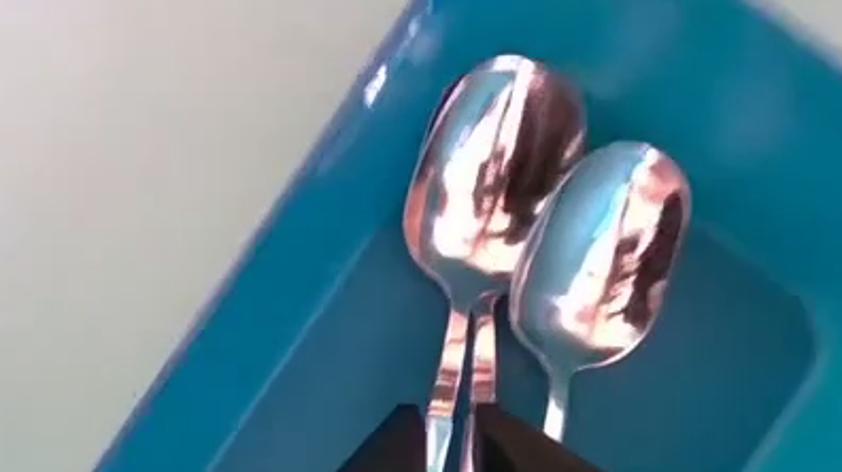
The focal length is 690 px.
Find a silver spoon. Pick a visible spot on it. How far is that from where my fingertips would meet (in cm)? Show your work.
Where the fingertips would meet: at (444, 430), depth ≈ 11.0 cm
Silver spoon: at (602, 243), depth ≈ 14.2 cm
Forward = object depth - fingertip depth = 14.2 - 11.0 = 3.2 cm
Right of the fingertips ≈ 3.6 cm
Down from the fingertips ≈ -3.3 cm
Straight-line distance = √(forward² + right² + down²) = √(3.2² + 3.6² + (-3.3)²) = 5.8 cm
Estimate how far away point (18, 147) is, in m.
0.17
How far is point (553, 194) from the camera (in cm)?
14.6
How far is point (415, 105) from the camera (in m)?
0.15
